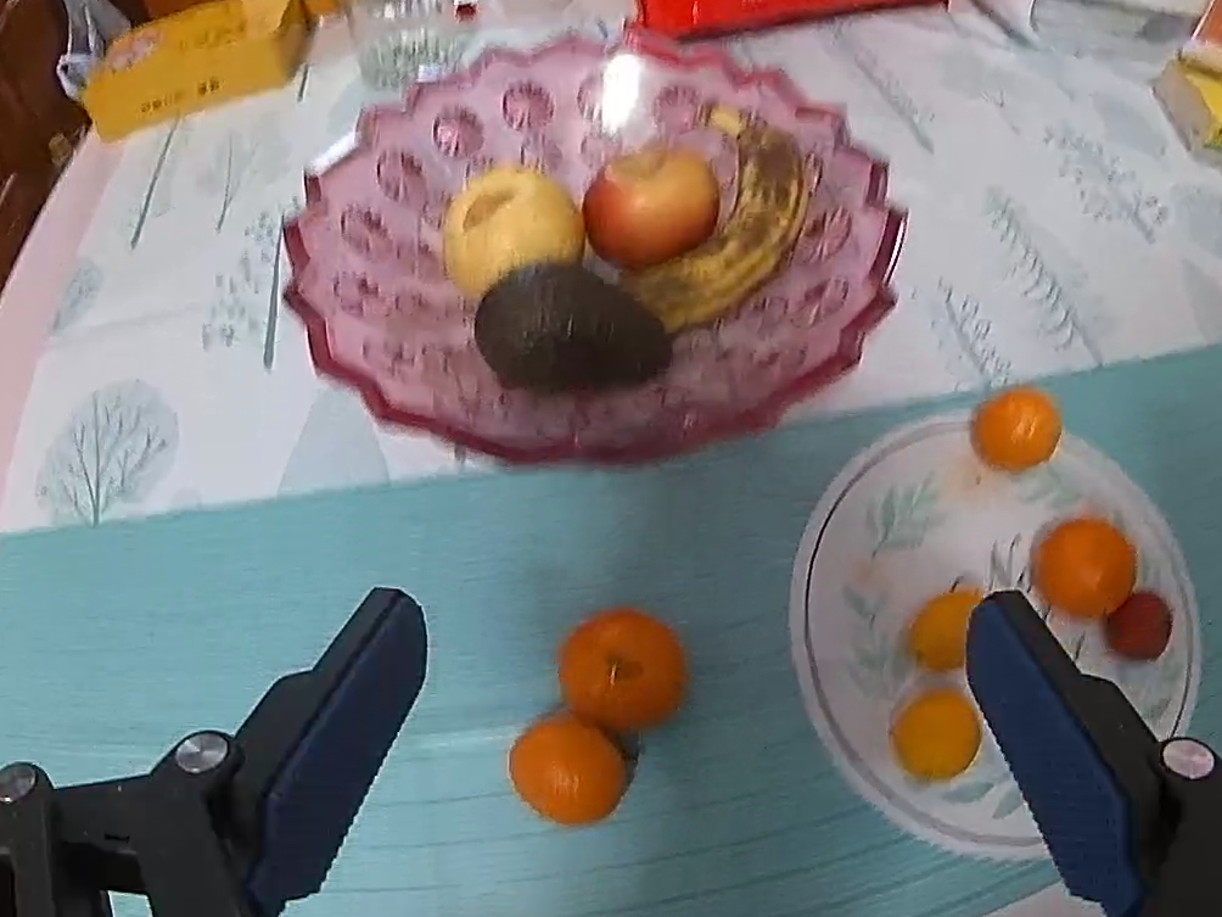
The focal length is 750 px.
[request] If the wrist camera were aimed at the yellow apple seen at (511, 230), which way should it pan to aim at the banana, left or right?
[reply] right
[request] If something is placed just left of the yellow apple seen at (511, 230) in the picture, is it on the side of the yellow apple seen at (511, 230) that faces the banana?
[reply] no
